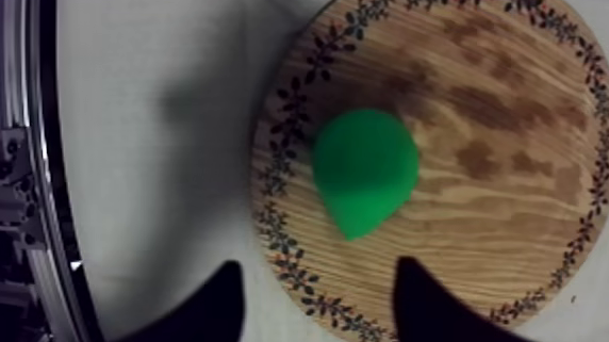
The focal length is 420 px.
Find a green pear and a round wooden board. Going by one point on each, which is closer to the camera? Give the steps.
Green pear: pixel (365, 172), depth ~ 22.7 cm
Round wooden board: pixel (499, 117), depth ~ 27.8 cm
Depths: 22.7 < 27.8
Closer: green pear
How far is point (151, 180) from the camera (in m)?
0.258
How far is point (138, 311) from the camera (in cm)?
28.7
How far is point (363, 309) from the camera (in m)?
0.300
